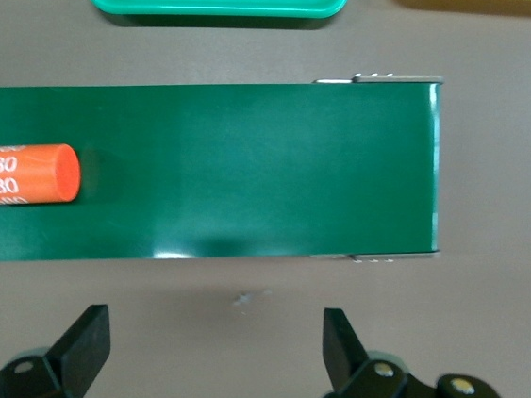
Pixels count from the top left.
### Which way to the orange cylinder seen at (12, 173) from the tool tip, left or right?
To line up with the orange cylinder seen at (12, 173), the gripper must shift left.

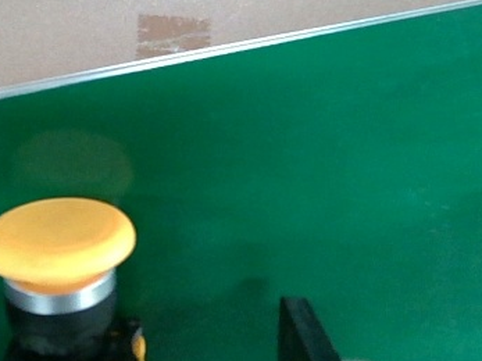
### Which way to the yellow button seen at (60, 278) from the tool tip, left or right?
To line up with the yellow button seen at (60, 278), the gripper must shift left.

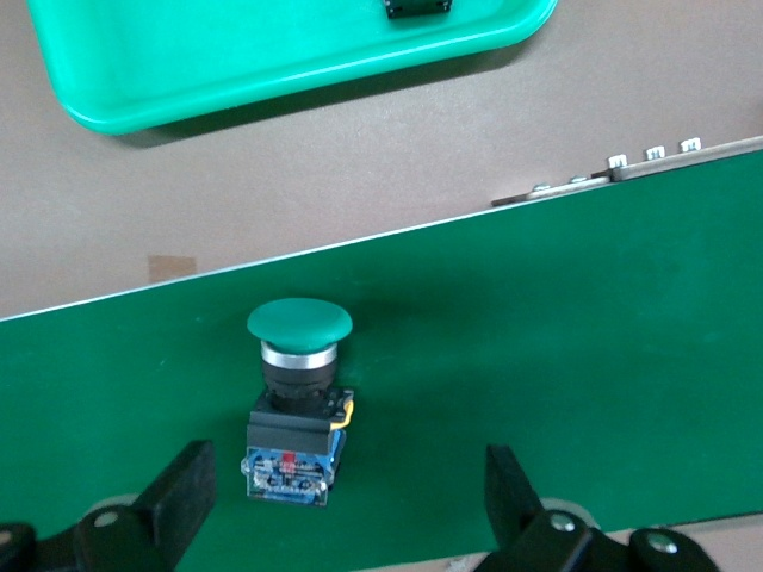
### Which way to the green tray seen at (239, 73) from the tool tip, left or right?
To line up with the green tray seen at (239, 73), the gripper must shift left.

